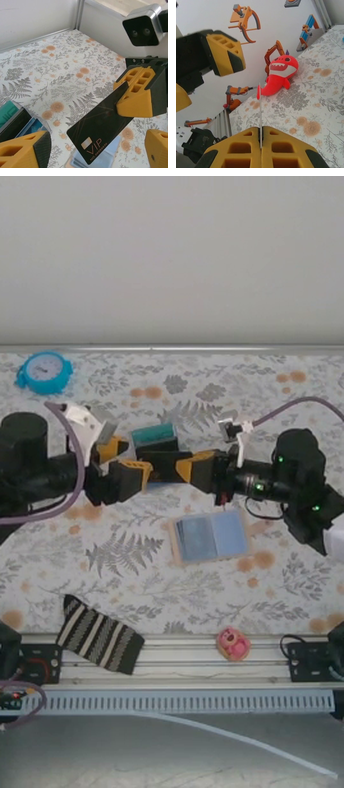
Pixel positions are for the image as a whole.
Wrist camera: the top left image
gripper advance to level with the black credit card at x=99, y=127: 41 mm
the black credit card at x=99, y=127 lateral offset from jaws: 3 mm right
